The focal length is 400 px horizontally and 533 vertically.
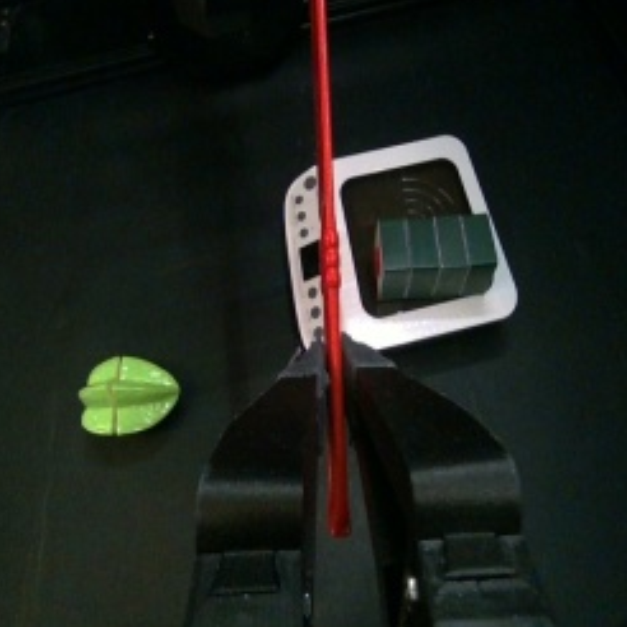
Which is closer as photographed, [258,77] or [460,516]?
[460,516]

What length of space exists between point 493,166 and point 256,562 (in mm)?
430

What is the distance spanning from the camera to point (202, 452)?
0.32m

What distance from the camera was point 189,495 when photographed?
0.31m

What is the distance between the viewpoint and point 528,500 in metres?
0.30

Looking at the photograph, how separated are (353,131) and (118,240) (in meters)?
0.27

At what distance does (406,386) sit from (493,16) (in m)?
0.55

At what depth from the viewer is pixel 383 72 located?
48.0 cm

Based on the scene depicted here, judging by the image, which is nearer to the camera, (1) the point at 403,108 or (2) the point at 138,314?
(2) the point at 138,314

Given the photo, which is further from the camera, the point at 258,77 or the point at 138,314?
the point at 258,77

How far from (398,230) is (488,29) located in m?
0.33

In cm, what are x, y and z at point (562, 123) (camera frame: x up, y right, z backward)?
(15.9, 27.7, -44.0)

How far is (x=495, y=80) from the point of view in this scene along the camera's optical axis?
46.9 cm

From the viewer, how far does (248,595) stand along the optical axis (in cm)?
6.7

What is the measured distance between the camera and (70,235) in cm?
41.3

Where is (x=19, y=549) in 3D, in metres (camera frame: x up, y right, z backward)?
(-0.134, -0.223, -0.301)

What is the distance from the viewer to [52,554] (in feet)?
0.98

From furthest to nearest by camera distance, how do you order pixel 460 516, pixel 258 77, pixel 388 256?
pixel 258 77
pixel 388 256
pixel 460 516

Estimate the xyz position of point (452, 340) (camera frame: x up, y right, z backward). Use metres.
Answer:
(-0.017, 0.121, -0.349)

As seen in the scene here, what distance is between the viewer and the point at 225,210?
1.364 feet

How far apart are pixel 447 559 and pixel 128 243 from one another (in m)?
0.41

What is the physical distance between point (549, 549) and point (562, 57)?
432 mm

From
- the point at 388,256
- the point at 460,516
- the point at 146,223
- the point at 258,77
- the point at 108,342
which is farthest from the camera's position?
the point at 258,77
